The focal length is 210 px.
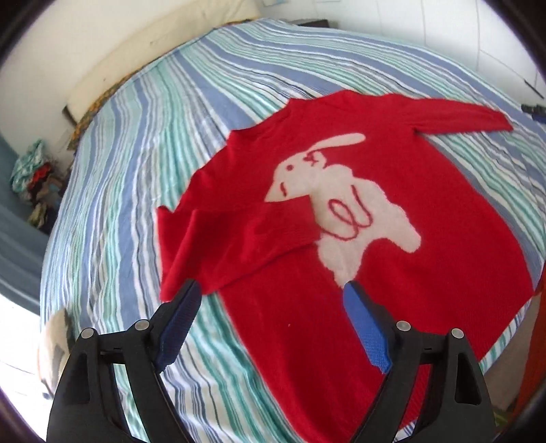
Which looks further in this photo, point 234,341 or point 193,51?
point 193,51

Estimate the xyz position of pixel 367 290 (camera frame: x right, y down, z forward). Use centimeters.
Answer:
(9.4, 6.4, 18.4)

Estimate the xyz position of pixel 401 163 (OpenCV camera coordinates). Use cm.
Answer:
(17.2, -8.1, 23.4)

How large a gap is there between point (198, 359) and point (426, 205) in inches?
12.58

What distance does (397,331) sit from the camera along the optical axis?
6.5cm

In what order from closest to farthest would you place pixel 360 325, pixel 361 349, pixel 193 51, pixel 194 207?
pixel 360 325 < pixel 361 349 < pixel 194 207 < pixel 193 51

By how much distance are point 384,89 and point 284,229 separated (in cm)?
37.9

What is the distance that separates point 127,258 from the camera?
317 mm

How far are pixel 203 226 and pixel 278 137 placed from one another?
7.57 inches

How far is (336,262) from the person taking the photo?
0.21 m

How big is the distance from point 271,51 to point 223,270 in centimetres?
88.3

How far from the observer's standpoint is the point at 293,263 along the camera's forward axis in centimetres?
21.9

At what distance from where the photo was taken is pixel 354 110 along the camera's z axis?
30.5 centimetres

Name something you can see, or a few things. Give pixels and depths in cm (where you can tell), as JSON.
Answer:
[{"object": "pale headboard cushion", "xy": [147, 51]}, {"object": "small red sweater", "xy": [392, 245], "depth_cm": 19.5}]

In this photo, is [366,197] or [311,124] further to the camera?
[311,124]

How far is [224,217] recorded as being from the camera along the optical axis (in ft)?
0.88

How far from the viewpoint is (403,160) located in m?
0.23

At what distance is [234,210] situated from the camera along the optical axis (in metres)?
0.28
